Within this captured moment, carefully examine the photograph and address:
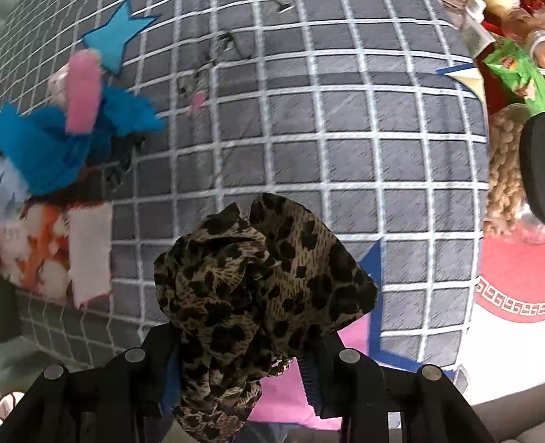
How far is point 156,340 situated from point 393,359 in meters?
0.19

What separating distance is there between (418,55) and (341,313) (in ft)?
0.73

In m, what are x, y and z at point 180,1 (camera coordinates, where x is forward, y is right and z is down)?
(0.217, -0.090, -0.238)

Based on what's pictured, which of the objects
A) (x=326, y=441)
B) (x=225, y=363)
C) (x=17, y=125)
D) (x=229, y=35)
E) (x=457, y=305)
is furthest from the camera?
(x=326, y=441)

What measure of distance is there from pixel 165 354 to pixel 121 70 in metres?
0.29

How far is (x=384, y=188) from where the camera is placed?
19.7 cm

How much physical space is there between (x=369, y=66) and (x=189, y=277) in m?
0.21

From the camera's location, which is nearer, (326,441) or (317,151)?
(317,151)

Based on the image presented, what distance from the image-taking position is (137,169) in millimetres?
230

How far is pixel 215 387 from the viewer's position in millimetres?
84

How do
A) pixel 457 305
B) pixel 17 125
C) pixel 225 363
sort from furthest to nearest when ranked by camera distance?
pixel 457 305 → pixel 17 125 → pixel 225 363

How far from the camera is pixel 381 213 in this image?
0.20m

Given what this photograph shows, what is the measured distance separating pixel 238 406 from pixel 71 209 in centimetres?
19.2

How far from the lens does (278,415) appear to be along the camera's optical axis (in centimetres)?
20.6

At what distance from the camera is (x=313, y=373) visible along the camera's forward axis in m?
0.08

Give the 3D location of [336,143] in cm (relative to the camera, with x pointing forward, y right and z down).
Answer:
(20.2, 4.9, -5.9)

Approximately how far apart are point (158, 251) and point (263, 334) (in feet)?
0.56

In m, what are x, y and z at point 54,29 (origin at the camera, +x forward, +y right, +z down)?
(0.251, -0.327, -0.308)

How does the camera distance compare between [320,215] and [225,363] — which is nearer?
[225,363]

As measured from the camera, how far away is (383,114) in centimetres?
19.3

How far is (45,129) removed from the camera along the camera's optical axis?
14.6cm

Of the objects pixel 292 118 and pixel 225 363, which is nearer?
pixel 225 363

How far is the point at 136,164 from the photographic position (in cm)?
23.0
